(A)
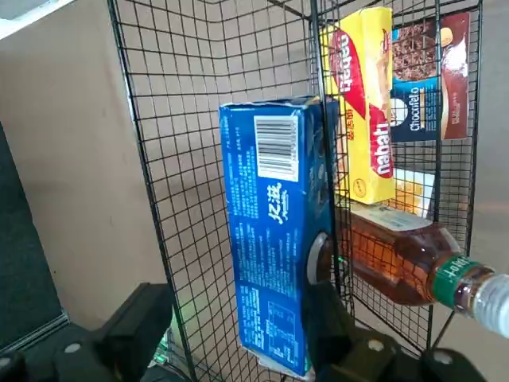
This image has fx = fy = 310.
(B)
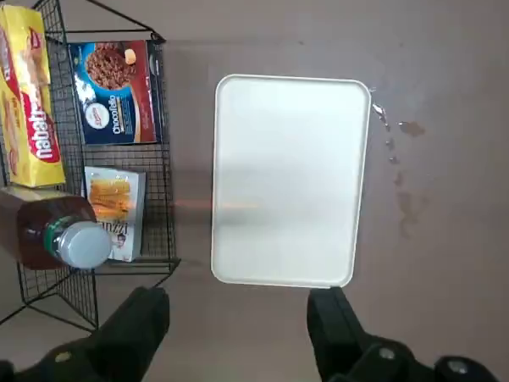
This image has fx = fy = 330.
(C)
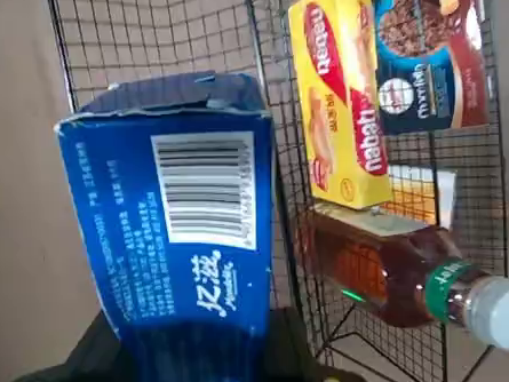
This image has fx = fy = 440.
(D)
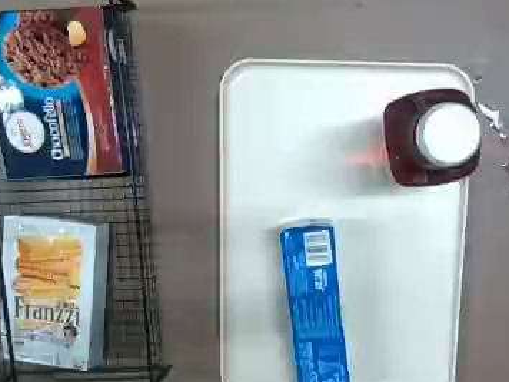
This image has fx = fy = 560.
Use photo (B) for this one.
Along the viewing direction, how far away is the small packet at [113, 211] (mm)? roughly 563 millimeters
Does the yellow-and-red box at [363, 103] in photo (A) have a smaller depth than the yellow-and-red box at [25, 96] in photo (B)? yes
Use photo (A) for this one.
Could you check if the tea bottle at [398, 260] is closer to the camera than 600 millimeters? yes
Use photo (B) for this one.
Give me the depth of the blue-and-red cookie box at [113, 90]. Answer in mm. roughly 517 millimeters
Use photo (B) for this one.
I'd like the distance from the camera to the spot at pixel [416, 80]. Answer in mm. roughly 556 millimeters
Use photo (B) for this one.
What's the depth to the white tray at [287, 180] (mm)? roughly 593 millimeters
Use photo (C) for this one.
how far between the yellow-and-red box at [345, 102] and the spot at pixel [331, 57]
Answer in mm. roughly 42 millimeters
